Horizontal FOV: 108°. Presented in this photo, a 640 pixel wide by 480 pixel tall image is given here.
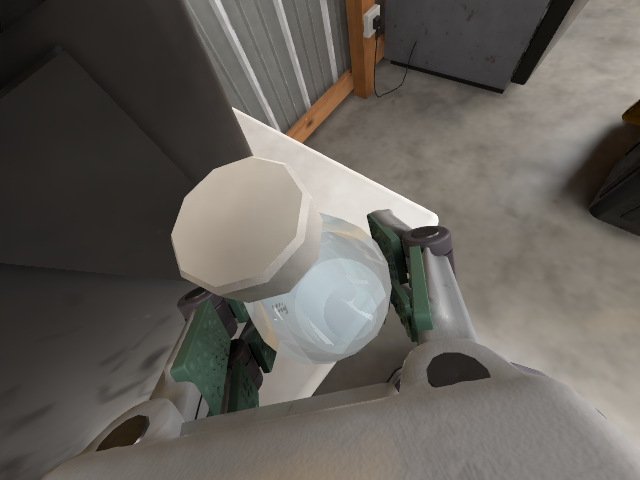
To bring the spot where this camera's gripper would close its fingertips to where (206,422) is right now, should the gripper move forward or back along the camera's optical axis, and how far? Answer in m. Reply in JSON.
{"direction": "back", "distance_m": 0.085}

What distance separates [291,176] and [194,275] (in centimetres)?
2.5

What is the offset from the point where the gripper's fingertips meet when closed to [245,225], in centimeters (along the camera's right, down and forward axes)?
(-1.6, -2.4, -8.4)

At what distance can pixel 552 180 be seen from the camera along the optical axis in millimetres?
973

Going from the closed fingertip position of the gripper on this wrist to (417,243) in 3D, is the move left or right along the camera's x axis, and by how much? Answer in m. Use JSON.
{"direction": "right", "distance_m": 0.030}

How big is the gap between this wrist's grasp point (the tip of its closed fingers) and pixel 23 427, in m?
0.20

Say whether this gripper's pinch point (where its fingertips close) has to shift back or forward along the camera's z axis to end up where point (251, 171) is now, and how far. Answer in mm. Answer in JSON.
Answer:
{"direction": "back", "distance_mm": 80}

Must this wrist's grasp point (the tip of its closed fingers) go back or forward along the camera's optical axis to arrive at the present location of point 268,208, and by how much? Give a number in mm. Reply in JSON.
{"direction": "back", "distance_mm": 84}

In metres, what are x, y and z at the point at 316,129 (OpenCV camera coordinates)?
(-0.021, -0.653, 1.380)

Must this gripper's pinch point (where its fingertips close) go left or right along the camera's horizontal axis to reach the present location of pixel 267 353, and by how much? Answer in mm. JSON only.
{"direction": "left", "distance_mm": 27}

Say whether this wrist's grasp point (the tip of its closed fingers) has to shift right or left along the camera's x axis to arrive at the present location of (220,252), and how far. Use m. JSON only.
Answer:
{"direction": "left", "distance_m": 0.020}

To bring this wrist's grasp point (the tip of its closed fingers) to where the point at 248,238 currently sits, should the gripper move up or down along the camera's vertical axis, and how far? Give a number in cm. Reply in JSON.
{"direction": "up", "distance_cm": 2.2}

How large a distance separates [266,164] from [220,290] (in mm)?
26

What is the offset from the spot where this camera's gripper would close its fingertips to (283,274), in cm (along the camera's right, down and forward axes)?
(-0.9, -1.5, -8.5)

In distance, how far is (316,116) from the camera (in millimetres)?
1304

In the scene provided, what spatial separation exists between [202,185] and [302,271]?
1.10 inches

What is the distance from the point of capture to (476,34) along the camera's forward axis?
106.1 cm

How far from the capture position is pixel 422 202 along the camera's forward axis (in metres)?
1.06

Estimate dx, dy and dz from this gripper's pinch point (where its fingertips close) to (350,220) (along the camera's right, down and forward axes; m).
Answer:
(0.041, -0.049, 0.202)

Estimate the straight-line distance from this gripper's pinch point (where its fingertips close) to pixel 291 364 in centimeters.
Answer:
19.8
